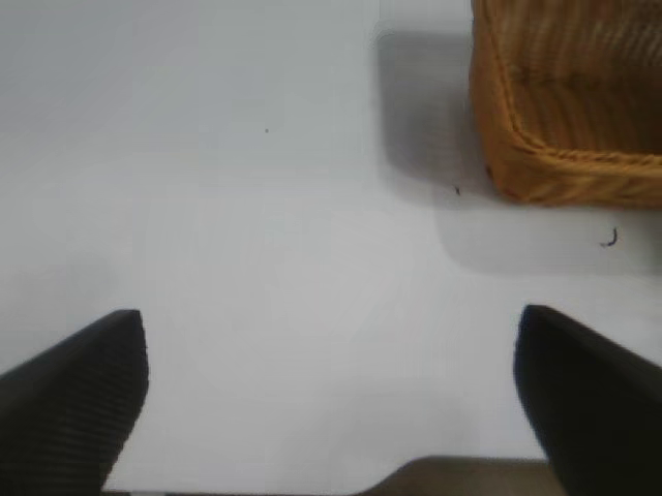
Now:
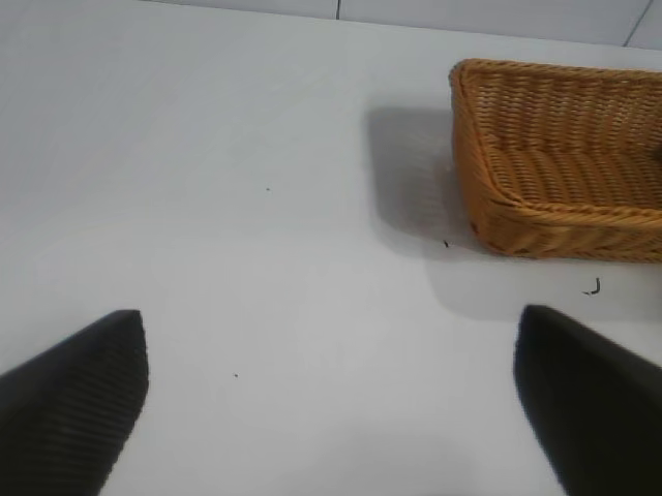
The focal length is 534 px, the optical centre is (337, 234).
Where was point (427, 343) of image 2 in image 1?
[434, 295]
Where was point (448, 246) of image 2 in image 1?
[459, 193]
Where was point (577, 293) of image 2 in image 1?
[592, 246]
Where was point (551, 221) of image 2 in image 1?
[576, 171]
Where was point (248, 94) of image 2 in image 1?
[247, 17]
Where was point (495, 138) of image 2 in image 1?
[517, 71]
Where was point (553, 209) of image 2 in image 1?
[578, 156]
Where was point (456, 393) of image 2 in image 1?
[462, 347]
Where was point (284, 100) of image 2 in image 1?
[287, 25]
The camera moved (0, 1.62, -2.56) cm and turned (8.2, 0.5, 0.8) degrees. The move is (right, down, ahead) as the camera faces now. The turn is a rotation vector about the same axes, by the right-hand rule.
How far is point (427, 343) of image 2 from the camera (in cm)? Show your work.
Same point in image 1: (434, 295)
Lens distortion: small
With the camera's turn undone = (434, 295) rotated by (-8.2, -0.5, -0.8) degrees = (433, 373)
Disparity in y = 373 − 343 = 30 px
Pixels from centre = 373 − 234 = 139 px
Depth = (focal length × move down − pixels from centre × move ahead) ÷ disparity = (534 × 1.62 − 139 × (-2.56)) ÷ 30 = (865.08 − (-355.84)) ÷ 30 = 1220.92 ÷ 30 = 40.7 cm
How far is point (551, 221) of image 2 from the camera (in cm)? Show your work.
Same point in image 1: (576, 171)
Lens distortion: small
With the camera's turn undone = (576, 171) rotated by (-8.2, -0.5, -0.8) degrees = (568, 245)
Disparity in y = 245 − 221 = 24 px
Pixels from centre = 245 − 234 = 11 px
Depth = (focal length × move down − pixels from centre × move ahead) ÷ disparity = (534 × 1.62 − 11 × (-2.56)) ÷ 24 = (865.08 − (-28.16)) ÷ 24 = 893.24 ÷ 24 = 37.2 cm
